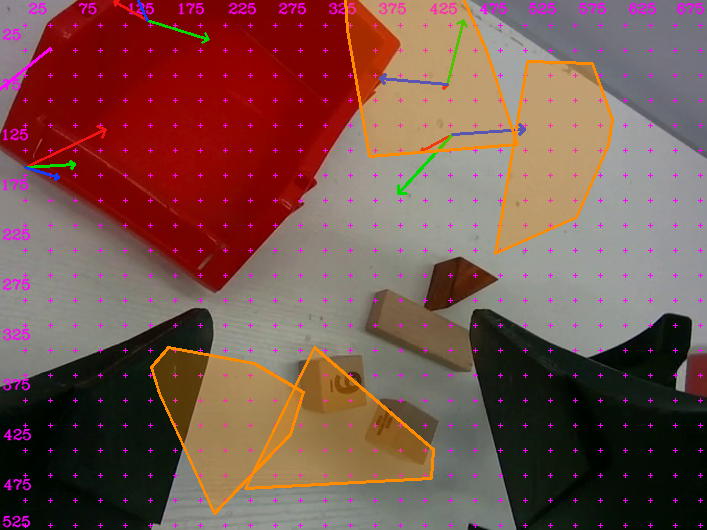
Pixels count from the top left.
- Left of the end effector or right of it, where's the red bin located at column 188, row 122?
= left
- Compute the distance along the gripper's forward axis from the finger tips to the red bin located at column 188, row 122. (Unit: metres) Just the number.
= 0.163
